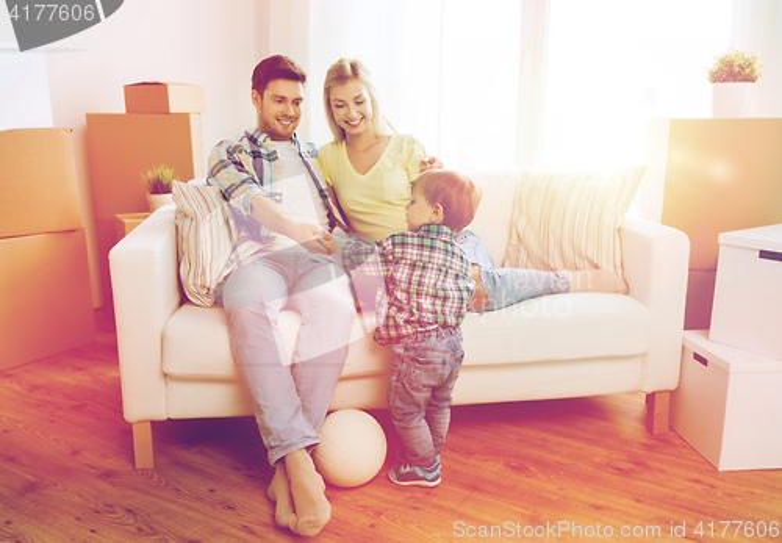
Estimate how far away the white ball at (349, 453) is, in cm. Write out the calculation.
Endpoints: (349, 409), (349, 487)
Physical size ≈ 18.1 cm
Size in pixels = 487 − 409 = 78 px
Focal length ≈ 590 px
Depth = focal length × physical size / size in pixels = 590 × 18.1 / 78 = 136.9 cm
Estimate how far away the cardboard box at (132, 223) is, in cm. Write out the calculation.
Endpoints: (115, 215), (150, 215)
Physical size ≈ 14.1 cm
Size in pixels = 150 − 115 = 35 px
Depth = focal length × physical size / size in pixels = 590 × 14.1 / 35 = 237.7 cm
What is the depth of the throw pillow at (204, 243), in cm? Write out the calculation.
Endpoints: (199, 185), (210, 306)
Physical size ≈ 32.7 cm
Size in pixels = √((210 − 199)² + (306 − 185)²) = 121 px
Depth = focal length × physical size / size in pixels = 590 × 32.7 / 121 = 159.4 cm
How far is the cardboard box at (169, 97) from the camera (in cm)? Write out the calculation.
Endpoints: (124, 97), (204, 97)
Physical size ≈ 34.7 cm
Size in pixels = 204 − 124 = 80 px
Depth = focal length × physical size / size in pixels = 590 × 34.7 / 80 = 255.9 cm
